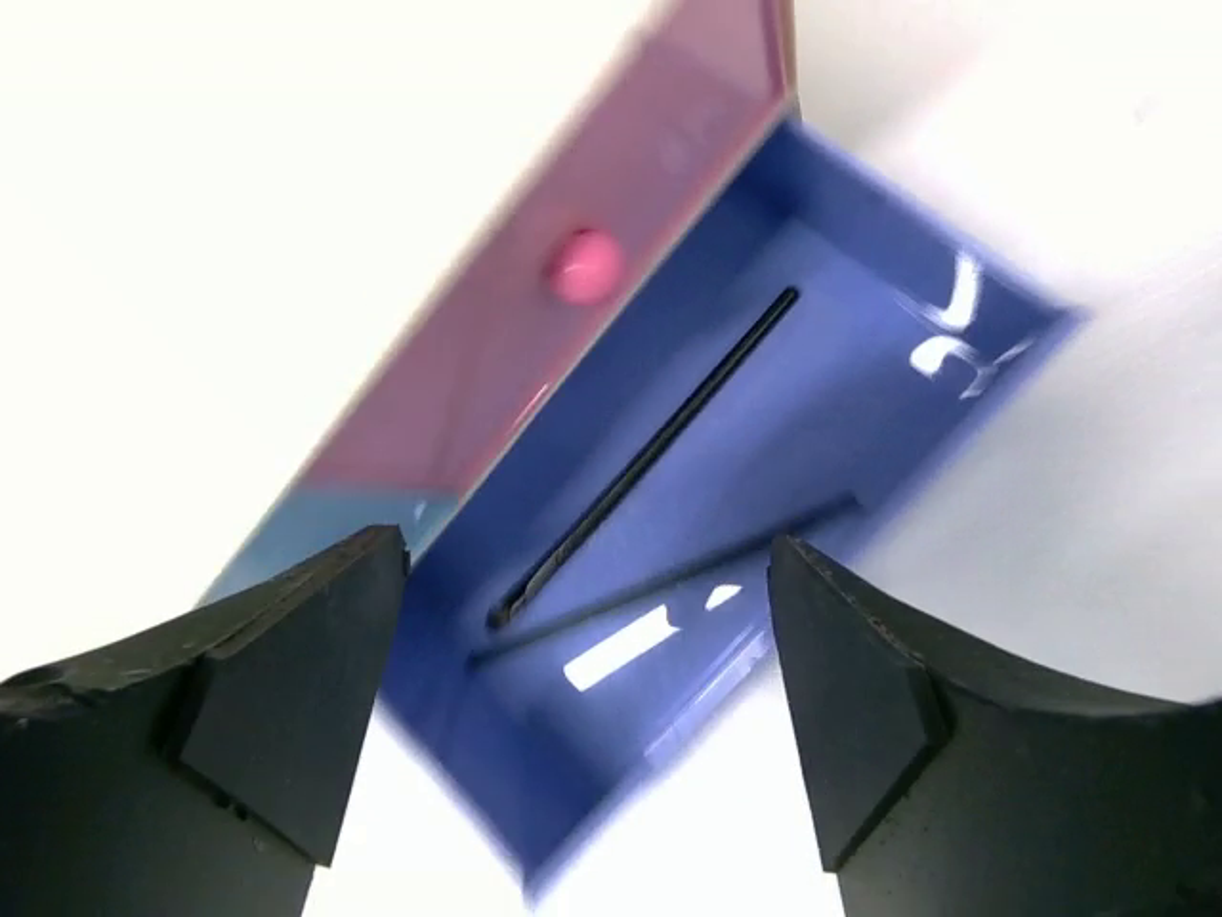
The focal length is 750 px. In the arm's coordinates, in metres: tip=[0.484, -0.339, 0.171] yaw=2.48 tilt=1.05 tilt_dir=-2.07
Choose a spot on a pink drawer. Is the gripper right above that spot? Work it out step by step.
Pink drawer: at (697, 96)
Where the gripper would land: (697, 563)
Gap right in the image ≈ 0.023 m
Gap up in the image ≈ 0.104 m
Image right, in the arm's axes = (cos(yaw), sin(yaw)) = (cos(2.48), sin(2.48)) = (-0.789, 0.614)
Image up, in the arm's axes = (-sin(yaw), cos(yaw)) = (-0.614, -0.789)
Move = gap right × image right + gap up × image up = 0.023 × (-0.789, 0.614) + 0.104 × (-0.614, -0.789) = (-0.082, -0.068) m
New position = tip + move = (0.484, -0.339) + (-0.082, -0.068) = (0.402, -0.407) m
Length of the move = √((-0.082)² + (-0.068)²) = 0.107 m
Lined up (within 0.02 m)? 0.107 ≥ 0.02, so no
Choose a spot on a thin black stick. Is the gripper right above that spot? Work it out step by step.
Thin black stick: at (527, 587)
Where the gripper would land: (697, 563)
Gap right in the image ≈ -0.067 m
Gap up in the image ≈ -0.010 m
Image right, in the arm's axes = (cos(yaw), sin(yaw)) = (cos(2.48), sin(2.48)) = (-0.789, 0.614)
Image up, in the arm's axes = (-sin(yaw), cos(yaw)) = (-0.614, -0.789)
Move = gap right × image right + gap up × image up = -0.067 × (-0.789, 0.614) + (-0.010) × (-0.614, -0.789) = (0.059, -0.033) m
New position = tip + move = (0.484, -0.339) + (0.059, -0.033) = (0.543, -0.372) m
Length of the move = √(0.059² + (-0.033)²) = 0.068 m
Lined up (within 0.02 m)? 0.068 ≥ 0.02, so no
